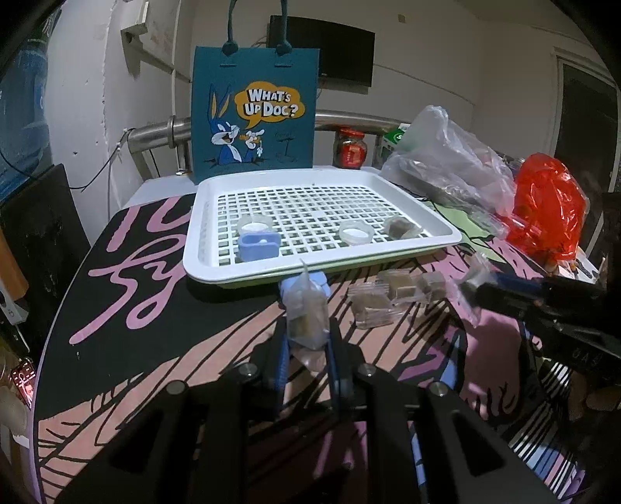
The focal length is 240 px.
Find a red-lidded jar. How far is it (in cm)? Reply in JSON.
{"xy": [350, 147], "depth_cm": 53.9}
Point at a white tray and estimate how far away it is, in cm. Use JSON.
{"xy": [307, 203], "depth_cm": 34.2}
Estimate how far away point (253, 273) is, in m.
0.18
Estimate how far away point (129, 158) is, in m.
0.40
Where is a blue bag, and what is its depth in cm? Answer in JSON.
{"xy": [255, 97], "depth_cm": 38.8}
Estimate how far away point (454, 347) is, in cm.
16.8
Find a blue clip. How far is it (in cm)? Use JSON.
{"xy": [255, 245], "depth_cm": 21.4}
